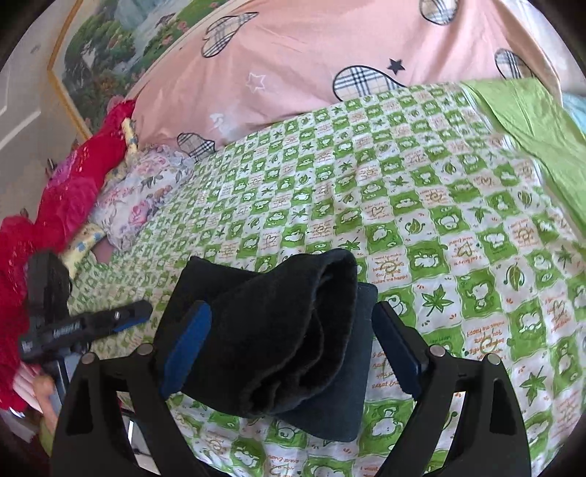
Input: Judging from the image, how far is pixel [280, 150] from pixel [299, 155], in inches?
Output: approximately 2.4 in
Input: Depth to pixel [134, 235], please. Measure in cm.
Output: approximately 60.8 cm
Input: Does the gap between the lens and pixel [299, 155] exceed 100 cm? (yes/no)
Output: no
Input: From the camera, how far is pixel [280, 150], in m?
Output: approximately 0.491 m
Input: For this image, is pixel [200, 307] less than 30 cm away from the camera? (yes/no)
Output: yes
